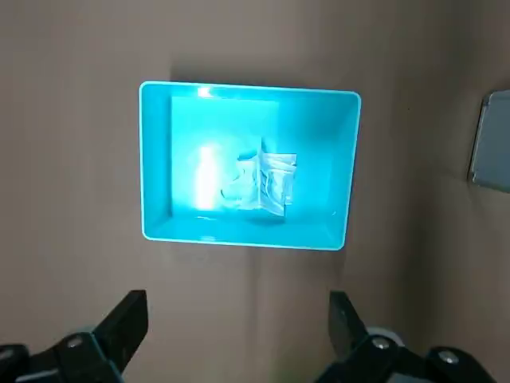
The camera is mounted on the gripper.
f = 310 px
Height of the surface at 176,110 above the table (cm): 0
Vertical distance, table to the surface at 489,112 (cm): 2
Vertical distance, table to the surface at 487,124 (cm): 2
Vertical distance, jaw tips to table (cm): 42
